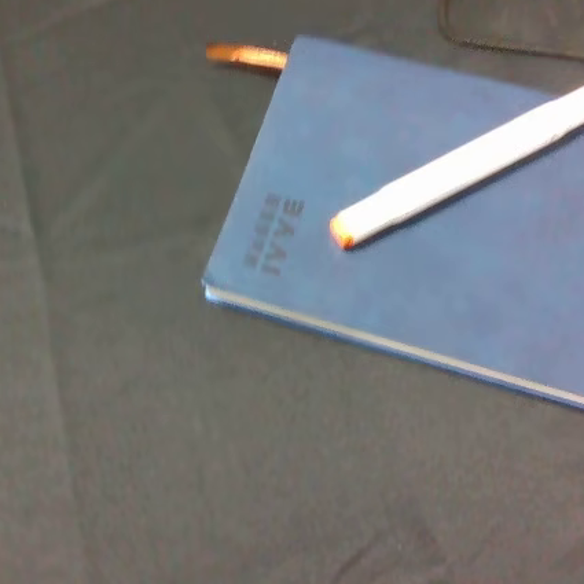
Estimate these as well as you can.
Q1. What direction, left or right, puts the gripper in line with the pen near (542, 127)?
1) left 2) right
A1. 2) right

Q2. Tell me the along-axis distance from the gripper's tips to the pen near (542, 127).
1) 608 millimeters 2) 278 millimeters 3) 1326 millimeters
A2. 2) 278 millimeters

